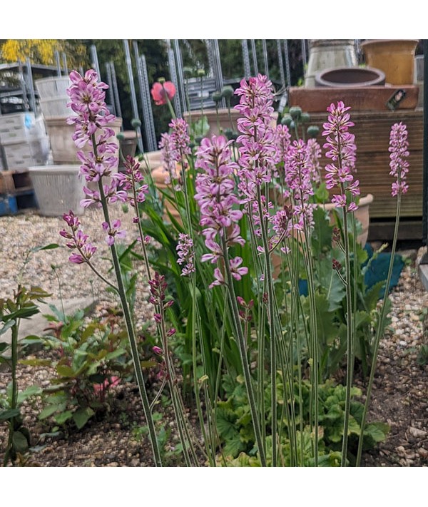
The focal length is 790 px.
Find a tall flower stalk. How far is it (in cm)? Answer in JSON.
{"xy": [96, 172], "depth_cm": 117.8}
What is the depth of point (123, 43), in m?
1.555
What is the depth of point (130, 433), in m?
1.594
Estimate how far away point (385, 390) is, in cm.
165.8
